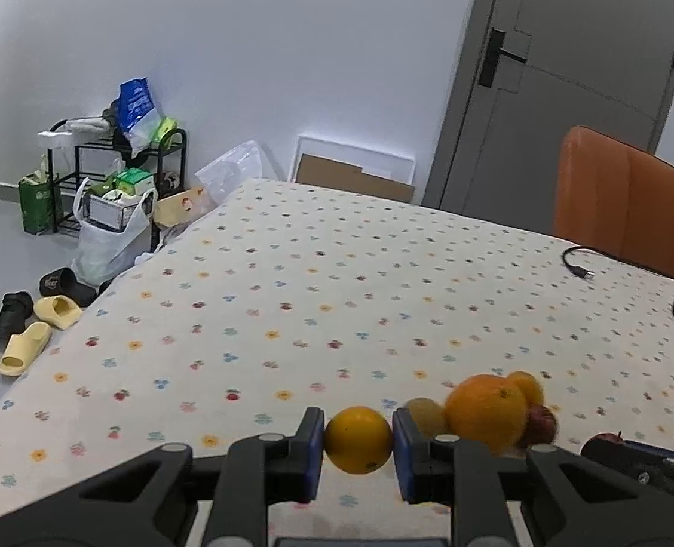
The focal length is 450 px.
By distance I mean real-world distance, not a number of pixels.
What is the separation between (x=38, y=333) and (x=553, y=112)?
1.925 m

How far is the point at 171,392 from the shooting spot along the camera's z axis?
0.203 meters

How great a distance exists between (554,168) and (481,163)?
295 millimetres

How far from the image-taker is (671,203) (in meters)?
0.647

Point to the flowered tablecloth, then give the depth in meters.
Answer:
[306, 297], 0.299 meters

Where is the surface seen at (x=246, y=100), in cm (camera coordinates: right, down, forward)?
(-35.3, -67.4, 161.3)

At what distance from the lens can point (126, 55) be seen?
1.567 meters

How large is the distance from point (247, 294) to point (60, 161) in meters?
1.950

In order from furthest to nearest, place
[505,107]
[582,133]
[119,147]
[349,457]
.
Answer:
[119,147], [505,107], [582,133], [349,457]

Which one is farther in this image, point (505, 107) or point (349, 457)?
point (505, 107)

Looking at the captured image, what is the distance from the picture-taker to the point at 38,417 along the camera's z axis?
0.168 m

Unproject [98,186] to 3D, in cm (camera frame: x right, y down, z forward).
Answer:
(-88.6, -33.8, 147.0)

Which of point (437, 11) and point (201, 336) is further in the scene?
point (437, 11)

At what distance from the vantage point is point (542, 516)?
2.78 inches

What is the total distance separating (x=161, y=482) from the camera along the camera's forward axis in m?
0.076

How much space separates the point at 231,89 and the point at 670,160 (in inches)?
67.26

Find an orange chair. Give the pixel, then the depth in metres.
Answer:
(634, 208), 0.653 metres

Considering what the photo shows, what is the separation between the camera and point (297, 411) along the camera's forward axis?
0.208 metres

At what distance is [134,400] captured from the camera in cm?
19.3

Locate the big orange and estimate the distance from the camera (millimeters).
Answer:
[486,412], 186 millimeters
